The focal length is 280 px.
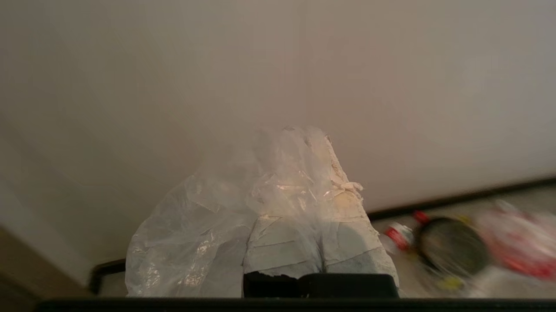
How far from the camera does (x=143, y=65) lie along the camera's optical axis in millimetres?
440

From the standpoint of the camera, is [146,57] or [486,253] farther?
[486,253]

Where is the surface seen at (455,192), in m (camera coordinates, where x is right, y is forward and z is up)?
(0.576, 0.912, -0.115)

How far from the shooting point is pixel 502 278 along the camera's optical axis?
69.8 centimetres

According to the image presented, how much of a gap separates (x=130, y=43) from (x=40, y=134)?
0.948 ft

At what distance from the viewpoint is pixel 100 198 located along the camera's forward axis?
26.07 inches

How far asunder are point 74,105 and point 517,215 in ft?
3.780

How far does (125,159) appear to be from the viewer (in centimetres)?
58.7

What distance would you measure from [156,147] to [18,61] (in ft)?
0.813

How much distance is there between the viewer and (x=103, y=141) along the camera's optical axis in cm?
55.8

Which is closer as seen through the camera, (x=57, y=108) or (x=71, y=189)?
(x=57, y=108)

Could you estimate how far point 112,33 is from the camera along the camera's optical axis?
1.354ft

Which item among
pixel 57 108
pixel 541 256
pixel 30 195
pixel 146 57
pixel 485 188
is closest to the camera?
pixel 146 57

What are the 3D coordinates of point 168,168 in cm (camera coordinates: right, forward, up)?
(-23.2, 59.2, -2.3)

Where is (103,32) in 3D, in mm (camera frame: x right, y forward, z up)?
(-260, 414, 185)

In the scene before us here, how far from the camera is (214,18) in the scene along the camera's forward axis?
39.3 centimetres

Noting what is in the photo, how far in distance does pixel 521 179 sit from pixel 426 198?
33.9 cm

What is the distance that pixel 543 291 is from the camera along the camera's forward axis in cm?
66.3

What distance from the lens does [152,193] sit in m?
0.656

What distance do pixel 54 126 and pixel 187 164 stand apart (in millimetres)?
252

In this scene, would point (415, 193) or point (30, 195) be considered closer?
point (30, 195)

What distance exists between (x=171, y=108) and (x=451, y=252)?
715 millimetres

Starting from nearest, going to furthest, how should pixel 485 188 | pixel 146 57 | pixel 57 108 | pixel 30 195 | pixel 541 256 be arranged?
pixel 146 57 < pixel 57 108 < pixel 30 195 < pixel 541 256 < pixel 485 188
